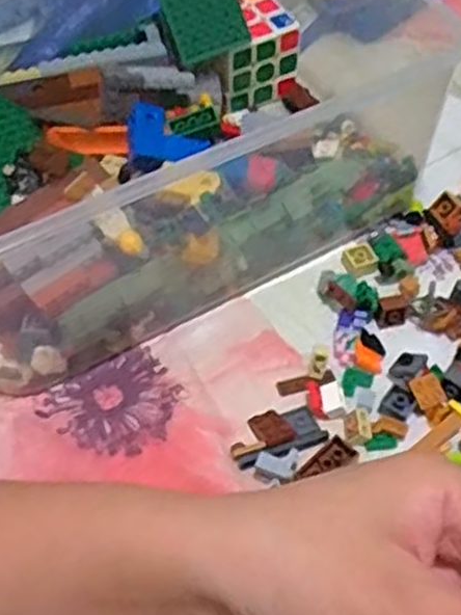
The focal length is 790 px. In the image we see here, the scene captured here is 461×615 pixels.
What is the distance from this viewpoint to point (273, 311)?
1.511 feet

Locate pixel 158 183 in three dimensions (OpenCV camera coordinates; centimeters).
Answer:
(-3.2, -5.6, 36.0)

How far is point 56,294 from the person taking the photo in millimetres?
428

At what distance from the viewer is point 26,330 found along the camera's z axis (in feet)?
1.438

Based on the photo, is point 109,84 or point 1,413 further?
point 109,84

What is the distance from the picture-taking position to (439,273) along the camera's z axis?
1.549 feet

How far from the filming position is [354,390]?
416mm

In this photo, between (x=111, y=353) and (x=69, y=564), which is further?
(x=111, y=353)

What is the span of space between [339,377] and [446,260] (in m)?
0.117

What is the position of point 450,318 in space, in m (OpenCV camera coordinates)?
(0.124, 0.006, 0.443)

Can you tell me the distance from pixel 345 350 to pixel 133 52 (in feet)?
0.807

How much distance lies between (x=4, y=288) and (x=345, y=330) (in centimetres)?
18.8

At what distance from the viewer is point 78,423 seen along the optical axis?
0.414 metres

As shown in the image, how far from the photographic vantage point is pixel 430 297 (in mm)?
451

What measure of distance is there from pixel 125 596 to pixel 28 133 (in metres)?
0.336

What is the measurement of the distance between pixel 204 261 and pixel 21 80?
18.5 centimetres

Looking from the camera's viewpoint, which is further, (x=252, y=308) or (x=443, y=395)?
(x=252, y=308)

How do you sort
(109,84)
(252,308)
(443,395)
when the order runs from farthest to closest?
(109,84) > (252,308) > (443,395)

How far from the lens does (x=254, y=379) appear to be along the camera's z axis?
42.2 cm

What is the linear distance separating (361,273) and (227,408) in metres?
0.122

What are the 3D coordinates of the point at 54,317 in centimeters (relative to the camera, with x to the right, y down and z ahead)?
(-9.3, 0.6, 42.4)

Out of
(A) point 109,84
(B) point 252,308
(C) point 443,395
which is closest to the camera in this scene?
(C) point 443,395

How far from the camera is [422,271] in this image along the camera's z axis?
46.9 cm
